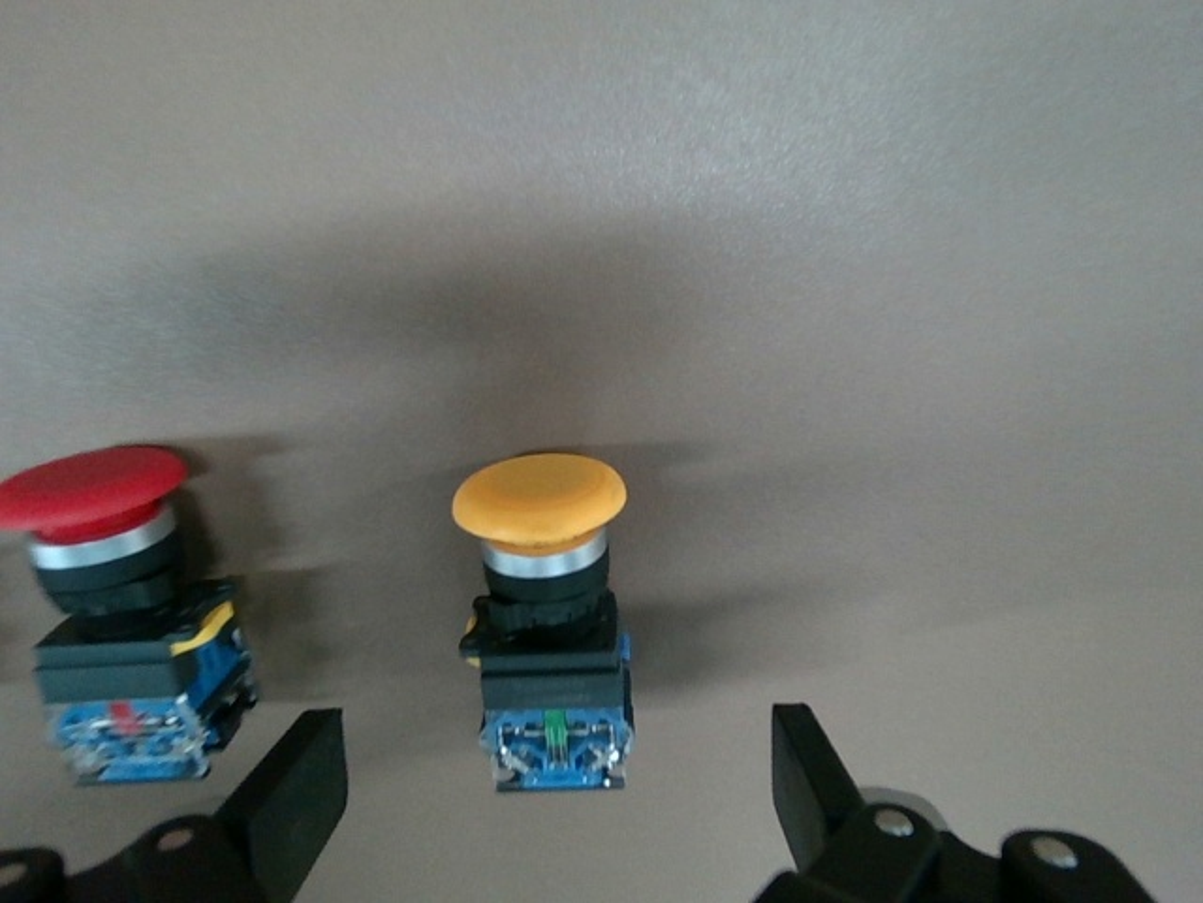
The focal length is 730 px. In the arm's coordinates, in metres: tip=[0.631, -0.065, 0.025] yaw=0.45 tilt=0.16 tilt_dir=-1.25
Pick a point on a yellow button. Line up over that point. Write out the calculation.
Yellow button: pixel (532, 503)
Going straight down, the gripper lands at: (560, 701)
Gap right in the image: about -0.005 m
Gap up in the image: about 0.048 m
Image right, in the arm's axes = (cos(yaw), sin(yaw)) = (cos(0.45), sin(0.45)) = (0.900, 0.435)
Image up, in the arm's axes = (-sin(yaw), cos(yaw)) = (-0.435, 0.900)
Move = gap right * image right + gap up * image up = -0.005 * (0.900, 0.435) + 0.048 * (-0.435, 0.900) = (-0.025, 0.041) m
New position = tip + move = (0.631, -0.065) + (-0.025, 0.041) = (0.606, -0.024) m
Length of the move = sqrt((-0.025)^2 + 0.041^2) = 0.048 m
Already lined up (within 0.02 m)? 0.048 >= 0.02, so no
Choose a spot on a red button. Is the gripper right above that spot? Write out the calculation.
Red button: pixel (85, 497)
Going straight down, the gripper lands at: (560, 701)
Gap right in the image: about -0.103 m
Gap up in the image: about 0.051 m
Image right, in the arm's axes = (cos(yaw), sin(yaw)) = (cos(0.45), sin(0.45)) = (0.900, 0.435)
Image up, in the arm's axes = (-sin(yaw), cos(yaw)) = (-0.435, 0.900)
Move = gap right * image right + gap up * image up = -0.103 * (0.900, 0.435) + 0.051 * (-0.435, 0.900) = (-0.115, 0.001) m
New position = tip + move = (0.631, -0.065) + (-0.115, 0.001) = (0.516, -0.064) m
Length of the move = sqrt((-0.115)^2 + 0.001^2) = 0.115 m
Lined up (within 0.02 m)? 0.115 >= 0.02, so no
